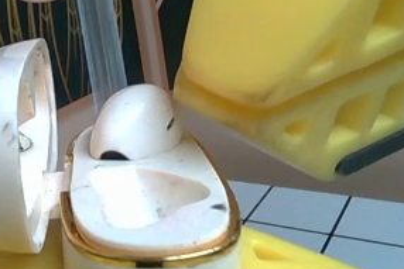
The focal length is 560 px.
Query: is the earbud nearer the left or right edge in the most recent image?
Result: Left
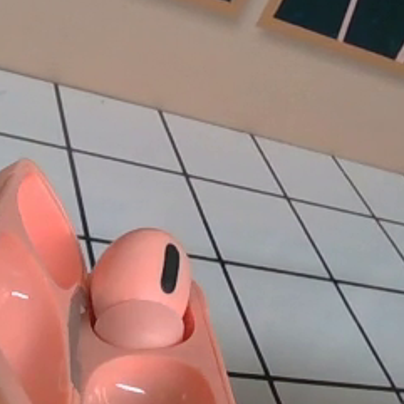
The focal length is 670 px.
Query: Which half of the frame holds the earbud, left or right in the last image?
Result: Left
